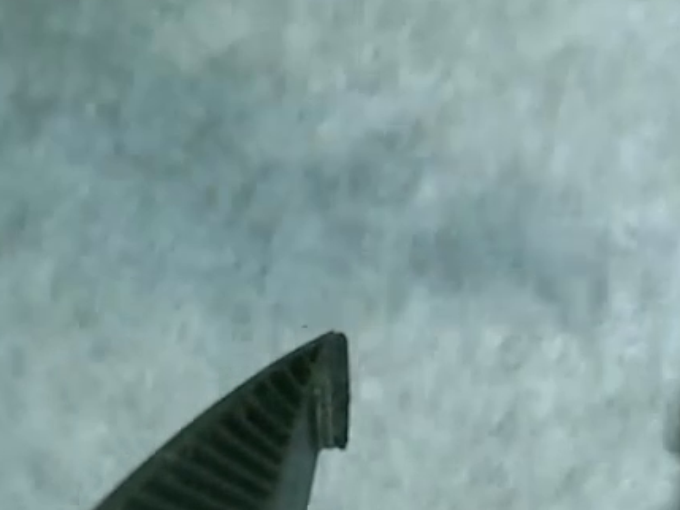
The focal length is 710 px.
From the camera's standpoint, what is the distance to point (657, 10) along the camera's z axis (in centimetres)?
11.5

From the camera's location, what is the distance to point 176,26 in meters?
0.119

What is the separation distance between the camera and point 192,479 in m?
0.094

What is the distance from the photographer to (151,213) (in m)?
0.128

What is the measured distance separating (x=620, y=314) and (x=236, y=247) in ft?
0.238

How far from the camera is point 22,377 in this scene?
139 millimetres

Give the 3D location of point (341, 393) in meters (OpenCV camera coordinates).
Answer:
(0.000, 0.025, 0.129)

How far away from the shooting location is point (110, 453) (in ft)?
0.470

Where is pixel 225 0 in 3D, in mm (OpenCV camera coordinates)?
(-19, -42, 117)

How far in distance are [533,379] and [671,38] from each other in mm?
67

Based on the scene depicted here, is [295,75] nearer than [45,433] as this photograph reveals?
Yes

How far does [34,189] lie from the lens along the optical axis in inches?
5.02

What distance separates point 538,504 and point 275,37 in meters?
0.105

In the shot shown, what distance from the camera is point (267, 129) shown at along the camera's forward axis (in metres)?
0.123

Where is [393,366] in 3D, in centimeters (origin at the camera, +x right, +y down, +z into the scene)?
(1.0, 2.1, 13.6)

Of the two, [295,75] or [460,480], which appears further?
[460,480]

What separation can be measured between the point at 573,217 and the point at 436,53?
39 mm

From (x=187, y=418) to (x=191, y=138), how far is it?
5.4cm

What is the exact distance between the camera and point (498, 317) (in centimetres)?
13.3
